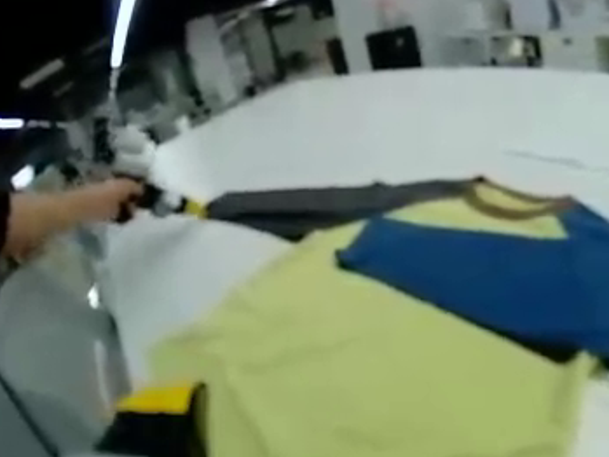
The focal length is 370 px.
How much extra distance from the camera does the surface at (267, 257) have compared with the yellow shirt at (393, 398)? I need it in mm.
Around 225 mm deeper.
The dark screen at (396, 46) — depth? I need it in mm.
It's roughly 2461 mm from the lens.
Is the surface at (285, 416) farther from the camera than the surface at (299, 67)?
No
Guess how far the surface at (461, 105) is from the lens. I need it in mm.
Estimated at 737 mm.
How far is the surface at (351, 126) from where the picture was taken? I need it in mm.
Close to 826 mm.
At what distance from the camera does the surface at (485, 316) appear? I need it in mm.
That's 252 mm.
